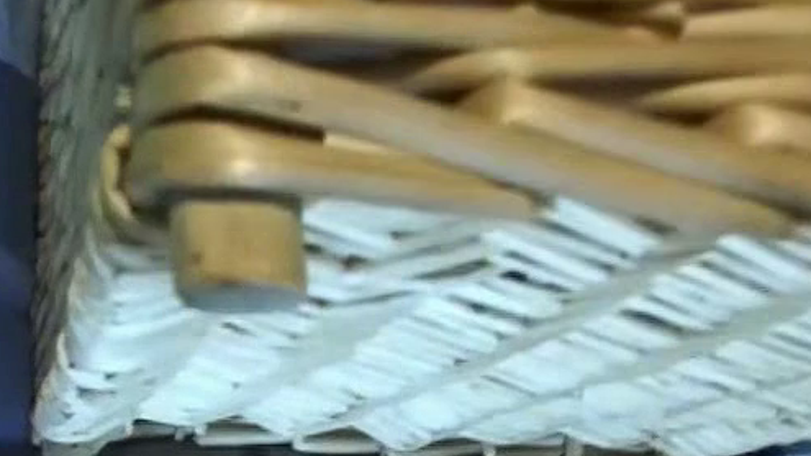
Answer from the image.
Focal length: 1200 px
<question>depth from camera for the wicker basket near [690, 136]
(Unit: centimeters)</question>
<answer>17 centimeters</answer>
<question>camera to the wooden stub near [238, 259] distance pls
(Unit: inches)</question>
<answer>6 inches</answer>
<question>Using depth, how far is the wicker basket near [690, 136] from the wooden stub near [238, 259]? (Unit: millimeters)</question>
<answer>68 millimeters</answer>
